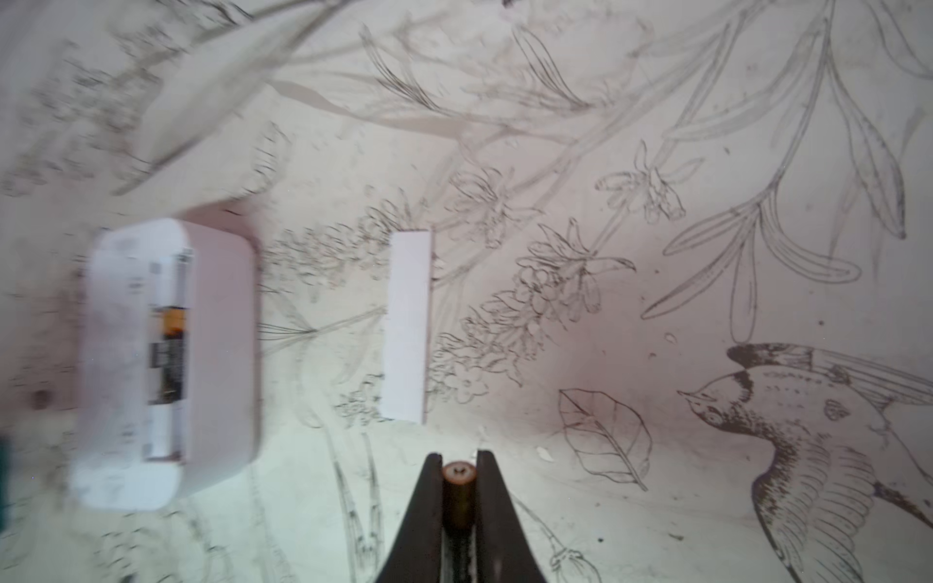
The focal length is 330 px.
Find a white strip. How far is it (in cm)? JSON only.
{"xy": [409, 253], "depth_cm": 18.3}
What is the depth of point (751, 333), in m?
0.14
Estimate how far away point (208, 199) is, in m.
0.23
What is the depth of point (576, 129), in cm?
17.0
